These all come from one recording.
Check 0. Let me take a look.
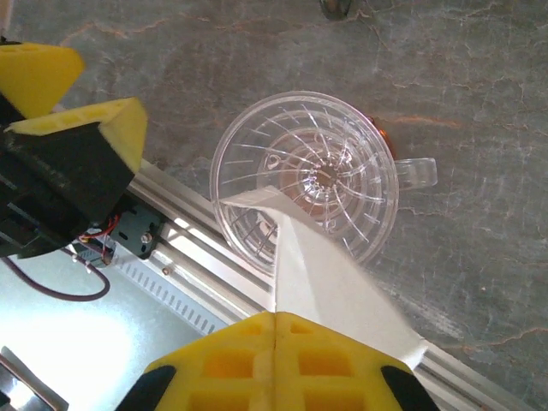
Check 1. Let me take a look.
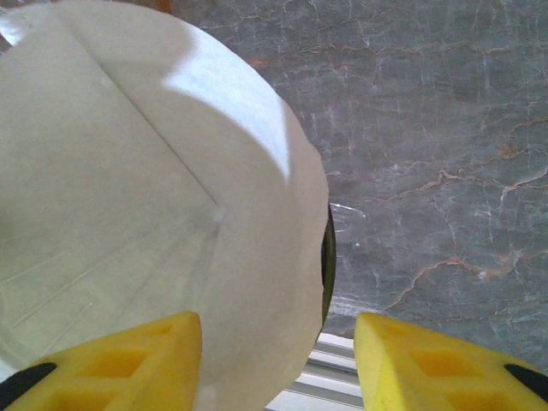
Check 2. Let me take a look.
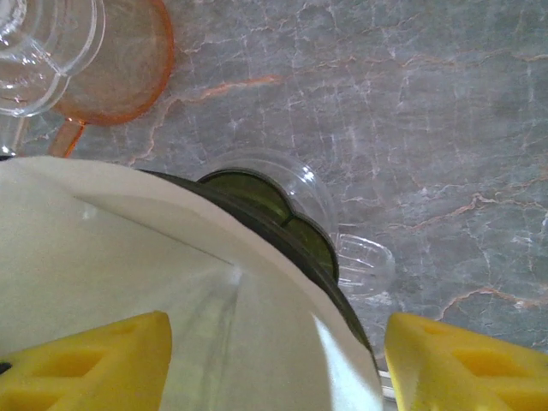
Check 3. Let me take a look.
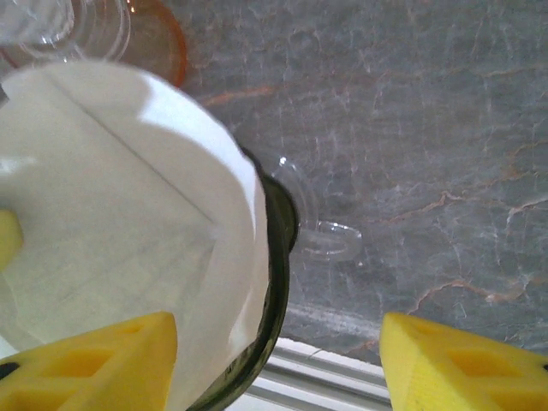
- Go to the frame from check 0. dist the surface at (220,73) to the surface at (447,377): 39.3 cm.
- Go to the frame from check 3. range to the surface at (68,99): 9.6 cm.
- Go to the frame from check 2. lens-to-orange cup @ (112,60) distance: 23.1 cm.
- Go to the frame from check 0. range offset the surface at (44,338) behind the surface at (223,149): 36.1 cm.
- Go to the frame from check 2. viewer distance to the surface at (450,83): 21.1 cm.
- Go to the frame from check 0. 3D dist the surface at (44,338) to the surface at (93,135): 56.0 cm.
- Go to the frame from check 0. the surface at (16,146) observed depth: 14.1 cm.
